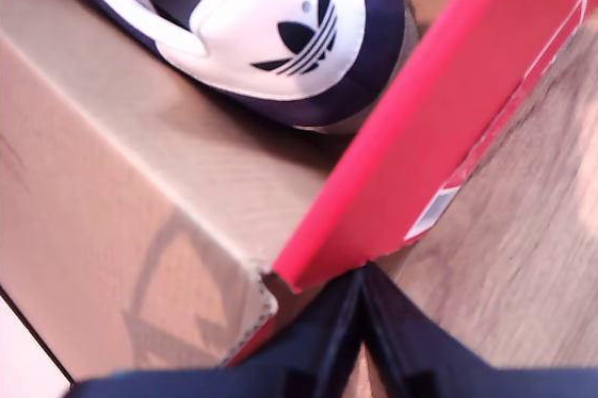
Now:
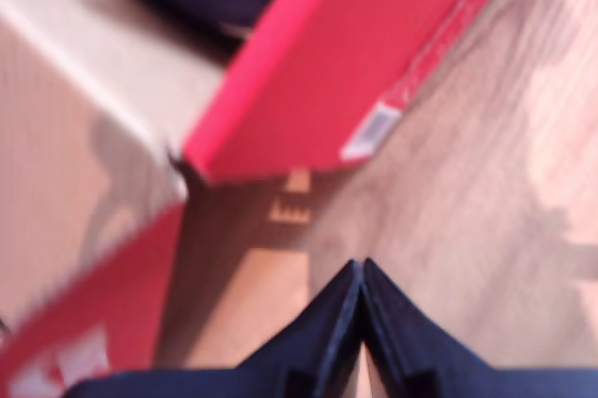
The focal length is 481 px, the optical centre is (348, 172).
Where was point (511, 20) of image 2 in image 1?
[565, 89]
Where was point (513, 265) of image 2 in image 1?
[585, 332]
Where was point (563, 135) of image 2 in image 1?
out of view
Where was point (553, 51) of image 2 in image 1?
out of view
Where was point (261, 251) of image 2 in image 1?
hidden
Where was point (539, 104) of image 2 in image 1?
out of view
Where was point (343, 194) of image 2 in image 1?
[407, 259]
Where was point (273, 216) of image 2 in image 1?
hidden
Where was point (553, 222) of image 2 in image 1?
out of view
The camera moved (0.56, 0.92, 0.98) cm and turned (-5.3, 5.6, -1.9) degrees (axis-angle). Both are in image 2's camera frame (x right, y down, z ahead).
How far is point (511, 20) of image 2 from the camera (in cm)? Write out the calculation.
In image 1: (565, 89)
Lens distortion: small
With the camera's turn undone = (565, 89) rotated by (5.3, -5.6, 1.9) degrees = (517, 53)
Shift in y = 53 - 20 = 33 px
Pixels from centre = 53 - 172 = -119 px
Depth = (focal length × move down - pixels from centre × move ahead) / shift = (481 × 0.92 - (-119) × 0.98) / 33 = (442.52 - (-116.62)) / 33 = 559.14 / 33 = 16.9 cm
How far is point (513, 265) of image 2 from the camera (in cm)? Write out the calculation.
In image 1: (585, 332)
Lens distortion: small
With the camera's turn undone = (585, 332) rotated by (5.3, -5.6, 1.9) degrees = (520, 285)
Shift in y = 285 - 265 = 20 px
Pixels from centre = 285 - 172 = 113 px
Depth = (focal length × move down - pixels from centre × move ahead) / shift = (481 × 0.92 - 113 × 0.98) / 20 = (442.52 - 110.74) / 20 = 331.78 / 20 = 16.6 cm
